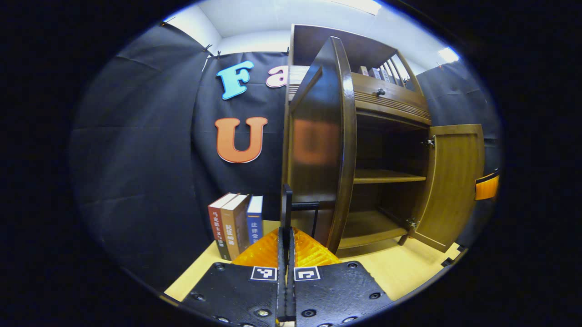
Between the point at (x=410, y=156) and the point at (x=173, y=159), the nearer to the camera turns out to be the point at (x=410, y=156).
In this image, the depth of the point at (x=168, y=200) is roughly twenty-one inches.
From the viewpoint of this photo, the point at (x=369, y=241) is sixteen inches away.
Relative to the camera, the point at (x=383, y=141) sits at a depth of twenty-seven inches.
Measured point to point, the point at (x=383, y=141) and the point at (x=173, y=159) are forty-five inches apart.
